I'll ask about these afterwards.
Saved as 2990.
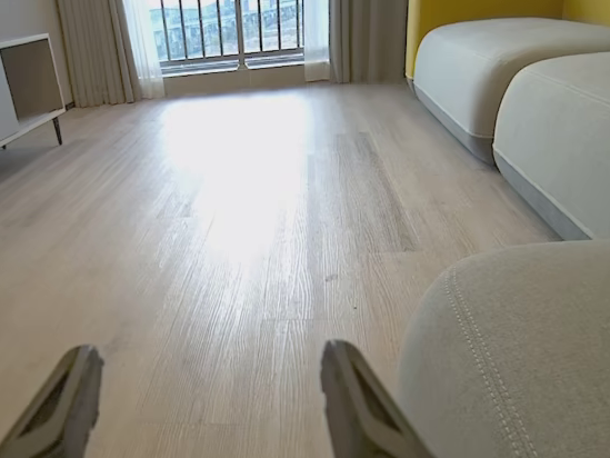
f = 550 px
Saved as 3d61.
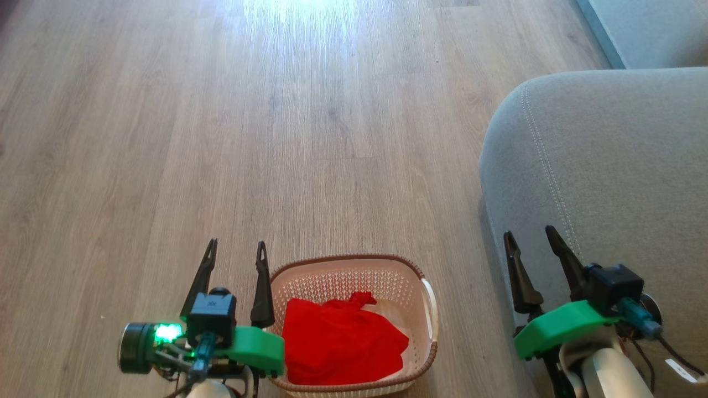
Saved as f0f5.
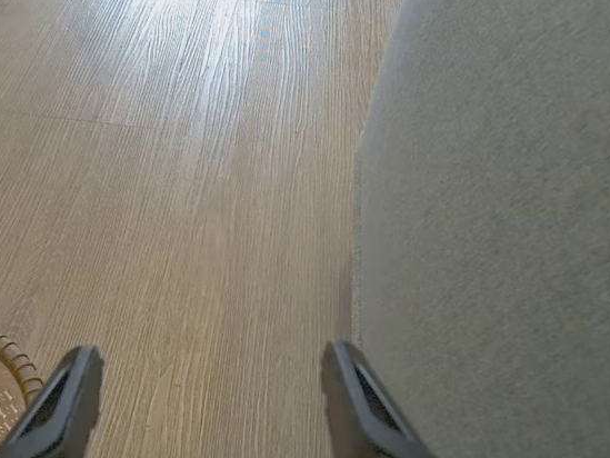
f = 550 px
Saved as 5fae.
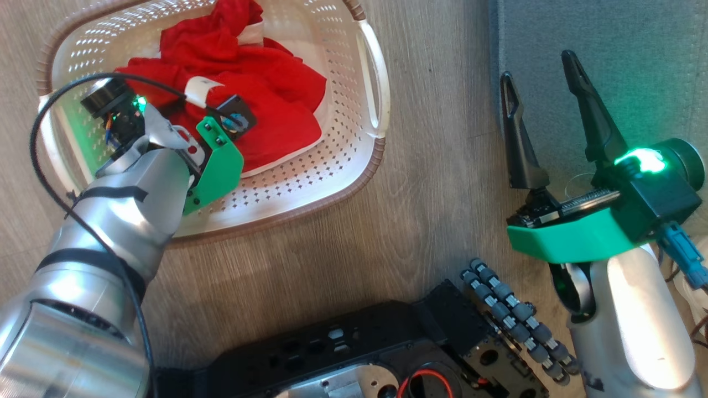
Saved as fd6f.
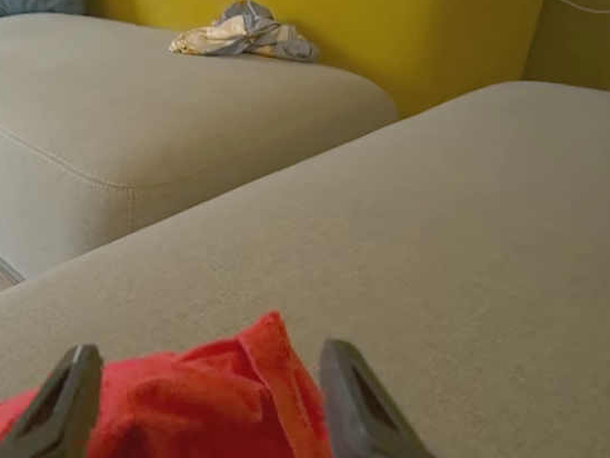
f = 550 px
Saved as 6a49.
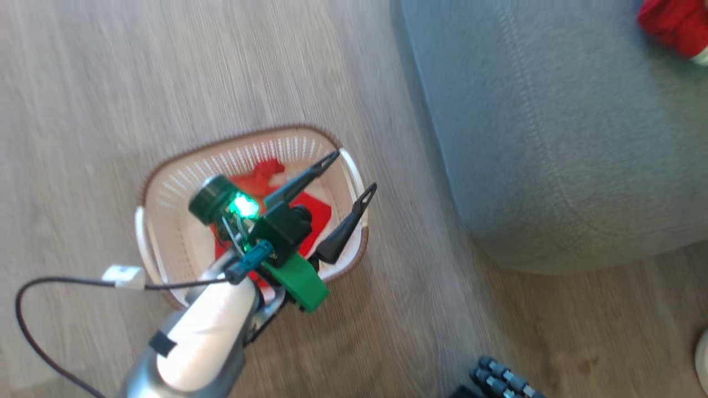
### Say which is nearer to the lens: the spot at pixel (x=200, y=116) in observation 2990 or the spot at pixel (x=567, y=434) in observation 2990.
That would be the spot at pixel (x=567, y=434) in observation 2990.

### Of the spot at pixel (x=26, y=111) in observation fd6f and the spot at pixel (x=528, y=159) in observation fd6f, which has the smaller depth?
The spot at pixel (x=528, y=159) in observation fd6f is closest.

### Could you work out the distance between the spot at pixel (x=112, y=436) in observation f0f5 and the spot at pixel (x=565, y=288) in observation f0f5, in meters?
Best guess: 0.3 m.

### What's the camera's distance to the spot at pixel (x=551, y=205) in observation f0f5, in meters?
That's 0.2 m.

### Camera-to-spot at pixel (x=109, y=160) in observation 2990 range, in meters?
That's 2.1 m.

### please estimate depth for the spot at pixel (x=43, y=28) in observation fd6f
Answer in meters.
Somewhere near 1.0 m.

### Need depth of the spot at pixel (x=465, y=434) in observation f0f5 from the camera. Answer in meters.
Its depth is about 0.2 m.

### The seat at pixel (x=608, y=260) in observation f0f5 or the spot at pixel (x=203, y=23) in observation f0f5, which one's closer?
The seat at pixel (x=608, y=260) in observation f0f5 is the nearer one.

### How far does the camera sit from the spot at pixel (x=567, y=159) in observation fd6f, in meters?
Maybe 0.6 m.

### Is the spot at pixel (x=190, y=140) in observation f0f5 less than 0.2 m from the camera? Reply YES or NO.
NO

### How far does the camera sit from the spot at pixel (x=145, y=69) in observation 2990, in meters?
Its depth is about 3.2 m.

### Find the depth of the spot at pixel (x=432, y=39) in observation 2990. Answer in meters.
Maybe 2.3 m.

